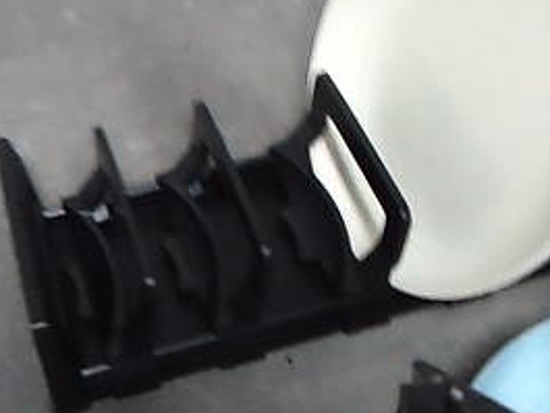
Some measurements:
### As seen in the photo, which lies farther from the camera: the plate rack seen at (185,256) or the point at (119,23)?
point at (119,23)

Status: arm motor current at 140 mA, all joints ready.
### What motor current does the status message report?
140 mA

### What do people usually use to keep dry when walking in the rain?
An umbrella or a raincoat

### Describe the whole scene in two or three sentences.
A black rack with several upright dividers sits on a grey surface, and its slots look empty. A round, off-white plate is next to its right end. In the bottom right corner, part of a light blue round item shows beside another black piece.

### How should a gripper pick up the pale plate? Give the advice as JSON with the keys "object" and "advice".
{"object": "pale plate", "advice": "Grip it gently by a free part of the rim, and lift slowly so that it doesn't knock the things beside it."}

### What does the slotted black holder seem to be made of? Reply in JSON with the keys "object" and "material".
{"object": "slotted black holder", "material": "probably plastic"}

